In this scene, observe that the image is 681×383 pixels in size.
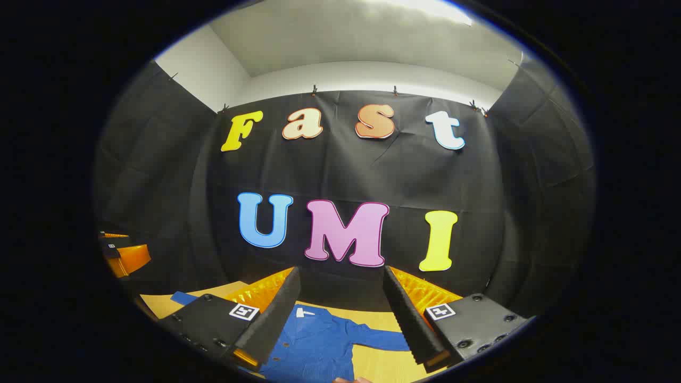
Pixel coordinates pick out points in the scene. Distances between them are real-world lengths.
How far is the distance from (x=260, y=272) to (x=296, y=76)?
1567mm

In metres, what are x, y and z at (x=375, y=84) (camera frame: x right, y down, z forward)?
(0.234, -0.874, 0.925)

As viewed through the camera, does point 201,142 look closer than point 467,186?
No

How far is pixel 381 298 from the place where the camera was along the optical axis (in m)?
0.643

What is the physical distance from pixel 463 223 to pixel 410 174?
36.5 cm

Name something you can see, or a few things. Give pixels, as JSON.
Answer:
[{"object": "bright ceiling strip", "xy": [425, 8]}]

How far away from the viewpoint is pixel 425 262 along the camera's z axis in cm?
62.5

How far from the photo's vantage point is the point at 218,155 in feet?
2.844

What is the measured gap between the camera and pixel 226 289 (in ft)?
2.162

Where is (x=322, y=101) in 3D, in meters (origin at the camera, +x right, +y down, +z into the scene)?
(-0.112, -0.637, 0.866)

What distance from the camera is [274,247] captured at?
761mm

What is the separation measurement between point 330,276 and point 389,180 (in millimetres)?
564

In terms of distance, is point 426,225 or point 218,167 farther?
point 218,167

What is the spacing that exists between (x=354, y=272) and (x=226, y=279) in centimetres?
83.1

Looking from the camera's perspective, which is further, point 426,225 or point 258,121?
point 258,121

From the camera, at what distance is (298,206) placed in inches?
30.62

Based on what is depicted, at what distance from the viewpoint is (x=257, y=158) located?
845 mm

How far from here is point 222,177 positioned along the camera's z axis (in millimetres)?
860
